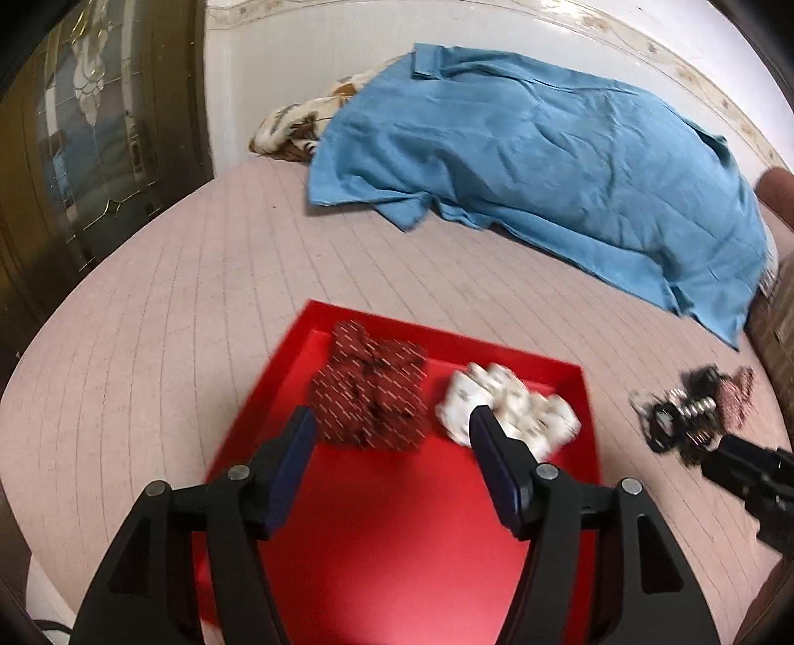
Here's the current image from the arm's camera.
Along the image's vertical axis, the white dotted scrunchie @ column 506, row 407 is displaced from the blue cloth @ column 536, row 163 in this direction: down.
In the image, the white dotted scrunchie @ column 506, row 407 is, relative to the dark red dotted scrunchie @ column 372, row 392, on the right.
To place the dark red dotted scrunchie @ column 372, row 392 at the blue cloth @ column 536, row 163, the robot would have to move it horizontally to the right in the image.
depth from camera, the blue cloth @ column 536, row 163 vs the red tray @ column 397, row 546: farther
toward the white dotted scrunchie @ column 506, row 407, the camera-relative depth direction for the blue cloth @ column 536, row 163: closer
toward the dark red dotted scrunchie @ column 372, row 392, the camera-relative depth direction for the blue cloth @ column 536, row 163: closer
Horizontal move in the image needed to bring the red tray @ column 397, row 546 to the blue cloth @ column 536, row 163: right.
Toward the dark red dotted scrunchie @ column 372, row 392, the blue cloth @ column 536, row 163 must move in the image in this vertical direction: down.
